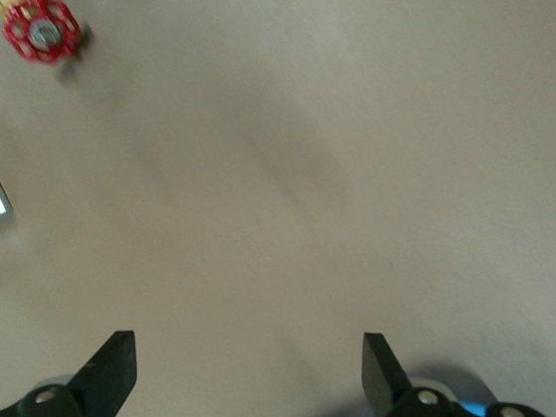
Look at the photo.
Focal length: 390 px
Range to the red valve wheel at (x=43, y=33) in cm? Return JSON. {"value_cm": 27.8}
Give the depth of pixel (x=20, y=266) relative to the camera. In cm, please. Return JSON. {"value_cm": 35.4}
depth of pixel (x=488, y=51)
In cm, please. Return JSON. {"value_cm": 24.0}
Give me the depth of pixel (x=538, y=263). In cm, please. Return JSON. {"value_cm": 24.8}
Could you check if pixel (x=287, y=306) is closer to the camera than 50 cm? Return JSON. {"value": true}
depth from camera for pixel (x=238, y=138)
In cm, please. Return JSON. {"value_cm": 28.7}
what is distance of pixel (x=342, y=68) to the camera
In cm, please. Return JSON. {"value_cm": 26.3}
